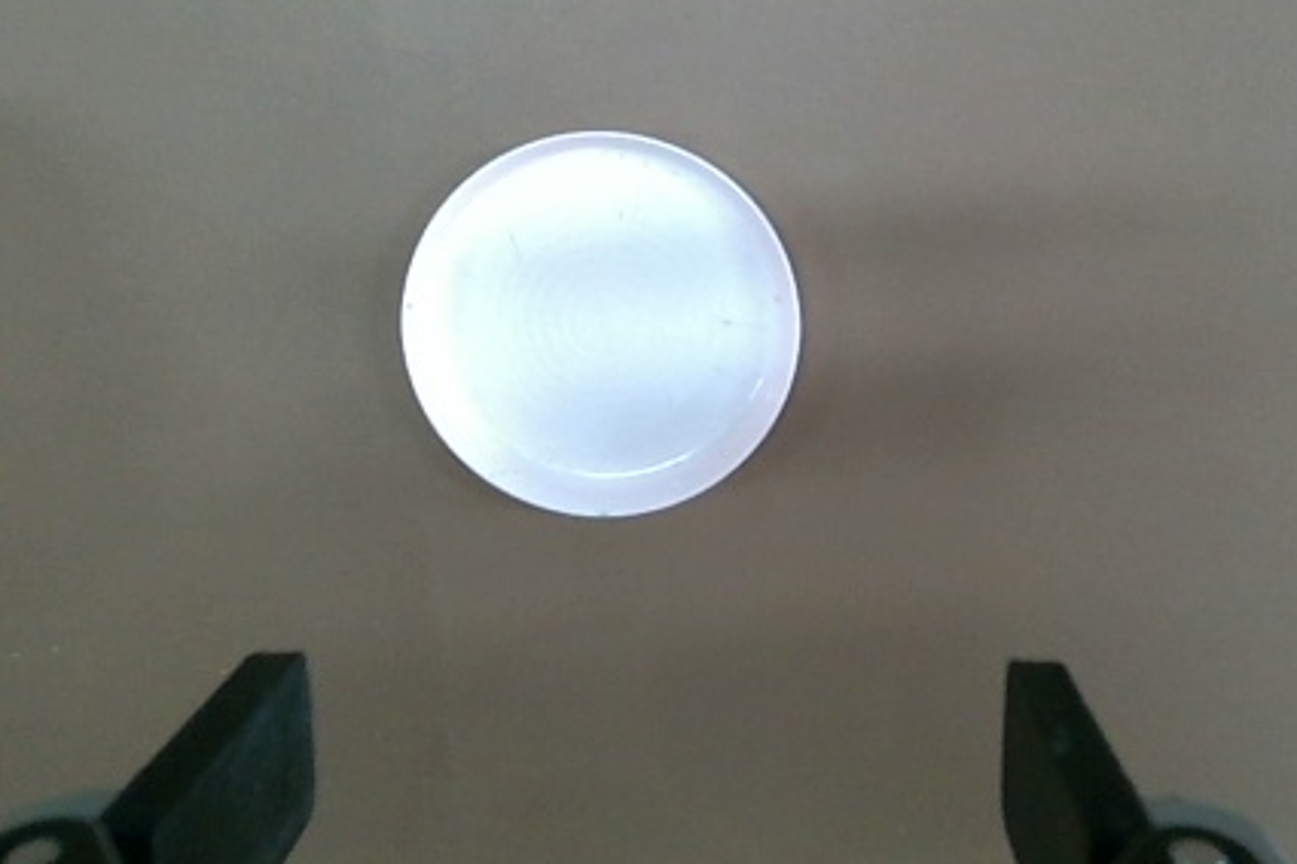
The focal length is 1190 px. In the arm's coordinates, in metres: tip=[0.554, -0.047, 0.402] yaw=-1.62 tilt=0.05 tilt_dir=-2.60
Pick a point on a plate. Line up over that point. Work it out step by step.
Plate: pixel (602, 315)
Spot straight below the gripper: (693, 251)
Gap right in the image: about -0.044 m
Gap up in the image: about -0.031 m
Image right, in the arm's axes = (cos(yaw), sin(yaw)) = (cos(-1.62), sin(-1.62)) = (-0.049, -0.999)
Image up, in the arm's axes = (-sin(yaw), cos(yaw)) = (0.999, -0.049)
Move = gap right * image right + gap up * image up = -0.044 * (-0.049, -0.999) + (-0.031) * (0.999, -0.049) = (-0.029, 0.045) m
Target = tip + move = (0.554, -0.047) + (-0.029, 0.045) = (0.525, -0.002) m
Distance to move = sqrt((-0.029)^2 + 0.045^2) = 0.054 m
Lined up before moving (within 0.02 m)? 0.054 >= 0.02, so no
